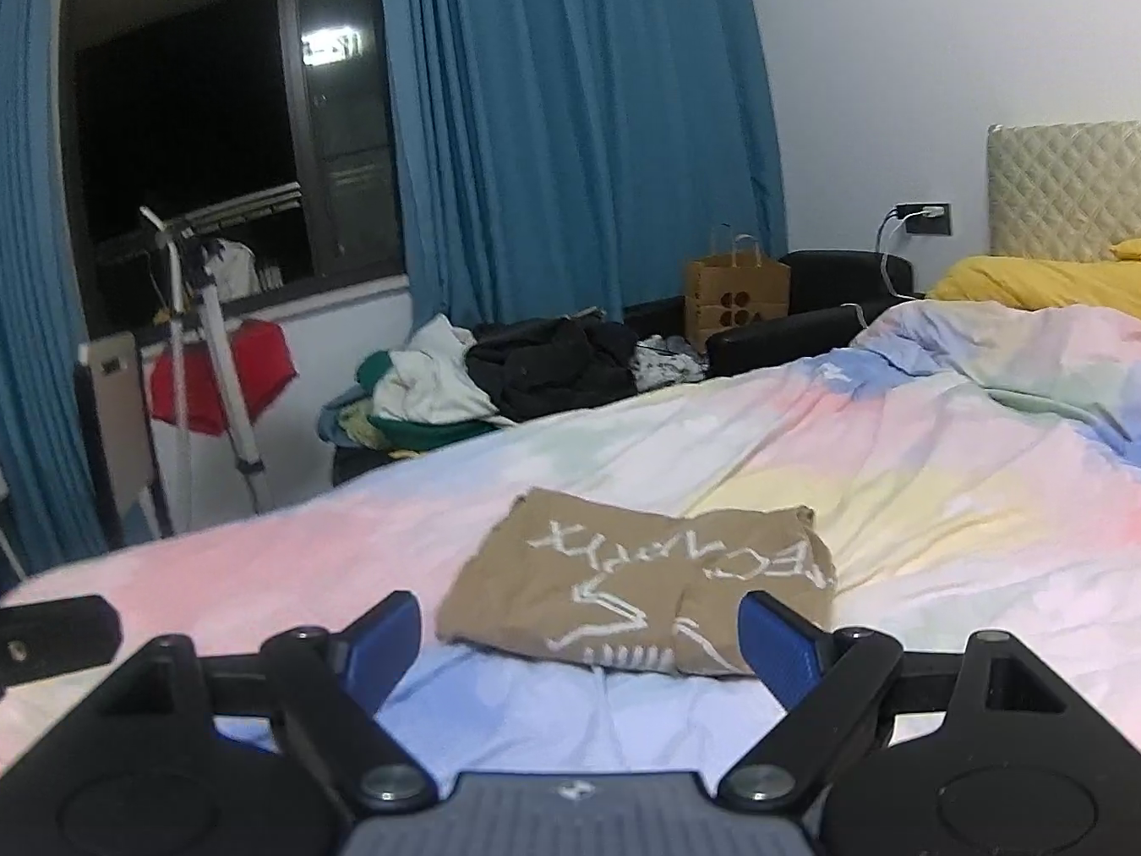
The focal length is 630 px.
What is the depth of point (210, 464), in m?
1.604
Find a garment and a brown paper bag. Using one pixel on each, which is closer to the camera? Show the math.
Garment: pixel (537, 368), depth ≈ 141.5 cm
Brown paper bag: pixel (735, 288), depth ≈ 176.1 cm
Comparison: 141.5 < 176.1
Closer: garment
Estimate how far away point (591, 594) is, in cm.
42.5
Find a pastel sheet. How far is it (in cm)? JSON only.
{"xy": [1083, 524], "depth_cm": 43.5}
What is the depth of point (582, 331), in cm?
146.3
